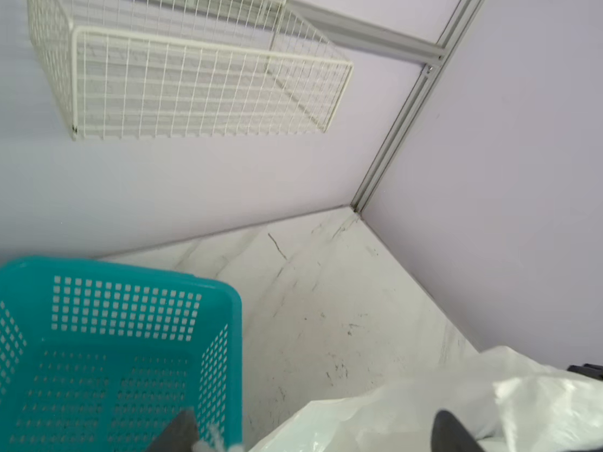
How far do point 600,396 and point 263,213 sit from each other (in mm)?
670

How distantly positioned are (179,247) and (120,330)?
7.32 inches

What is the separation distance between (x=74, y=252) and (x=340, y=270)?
46.7 centimetres

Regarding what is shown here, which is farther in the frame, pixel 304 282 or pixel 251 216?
pixel 251 216

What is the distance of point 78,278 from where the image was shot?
1.443 ft

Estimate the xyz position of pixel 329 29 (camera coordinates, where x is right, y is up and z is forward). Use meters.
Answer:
(0.042, 0.268, 0.531)

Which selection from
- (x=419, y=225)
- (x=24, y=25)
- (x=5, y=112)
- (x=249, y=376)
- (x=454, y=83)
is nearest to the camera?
(x=24, y=25)

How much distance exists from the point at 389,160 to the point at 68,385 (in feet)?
2.462

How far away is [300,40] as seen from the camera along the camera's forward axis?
1.761 ft

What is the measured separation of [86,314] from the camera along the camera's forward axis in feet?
1.526

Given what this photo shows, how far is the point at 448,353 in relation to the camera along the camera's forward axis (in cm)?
70.8

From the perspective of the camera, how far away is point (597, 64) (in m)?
0.574

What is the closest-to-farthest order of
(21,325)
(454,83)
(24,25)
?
(24,25)
(21,325)
(454,83)

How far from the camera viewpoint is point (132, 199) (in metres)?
0.561

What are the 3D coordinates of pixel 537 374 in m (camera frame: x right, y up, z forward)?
(0.104, -0.061, 0.156)

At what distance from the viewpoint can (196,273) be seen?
24.52 inches

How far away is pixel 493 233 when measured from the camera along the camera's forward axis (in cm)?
74.5

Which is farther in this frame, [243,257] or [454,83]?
[454,83]

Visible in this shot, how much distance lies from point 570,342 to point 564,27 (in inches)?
20.92

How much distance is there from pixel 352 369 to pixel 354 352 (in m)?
0.033

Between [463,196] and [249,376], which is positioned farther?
[463,196]

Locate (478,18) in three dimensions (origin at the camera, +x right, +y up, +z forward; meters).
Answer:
(0.350, 0.382, 0.699)

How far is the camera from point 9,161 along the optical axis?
16.88 inches
